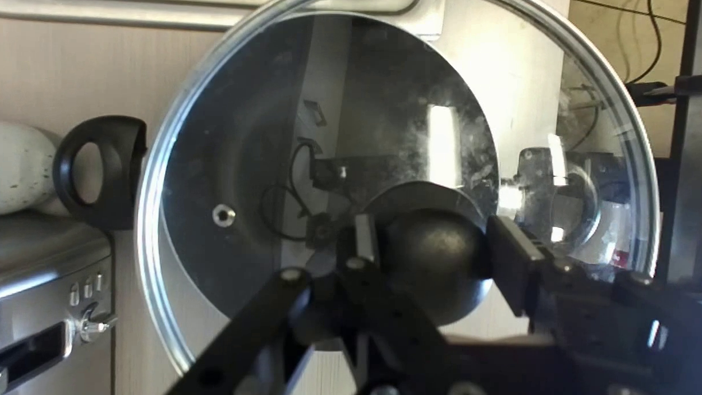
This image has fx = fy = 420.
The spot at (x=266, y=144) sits 8.0 in from the camera.
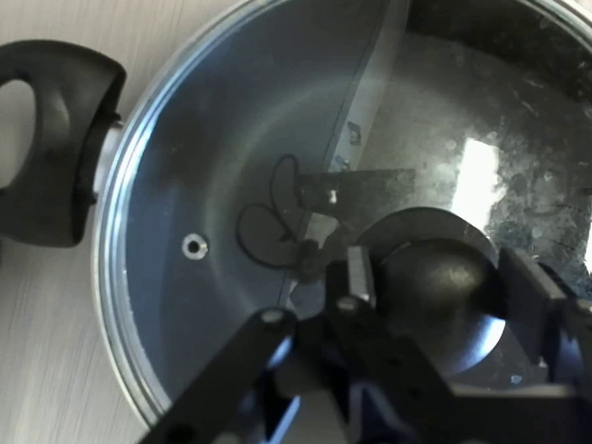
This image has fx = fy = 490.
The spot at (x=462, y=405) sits 3.3 in from the camera.
